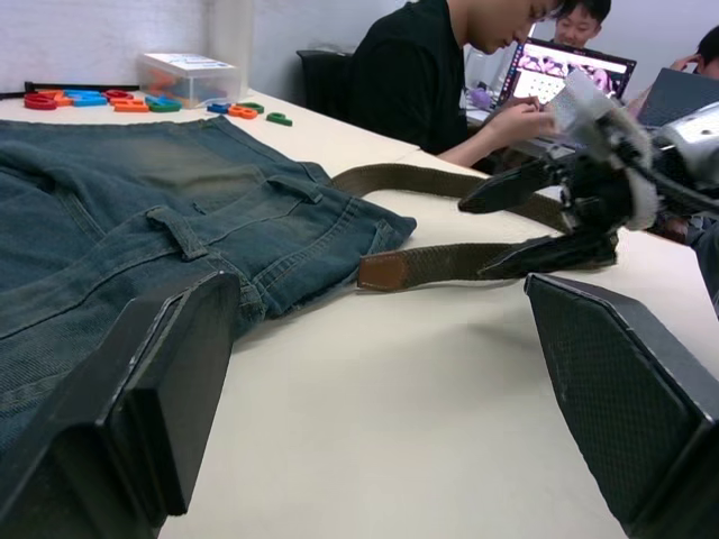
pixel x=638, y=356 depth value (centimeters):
6.5
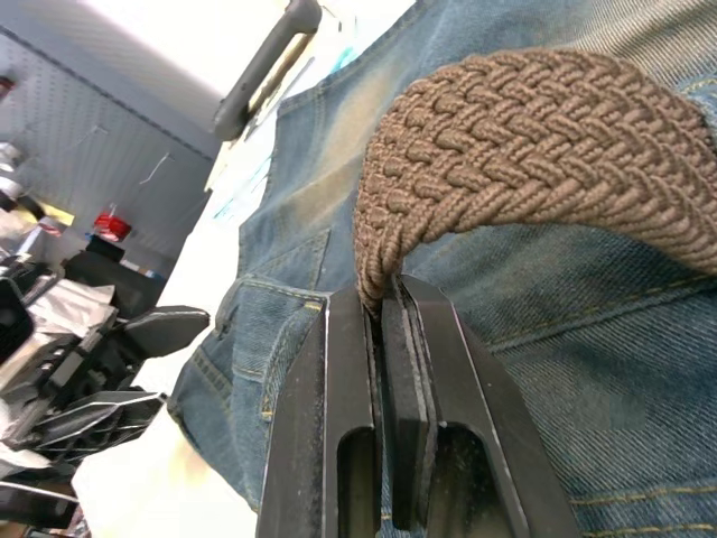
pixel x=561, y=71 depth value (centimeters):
6.6
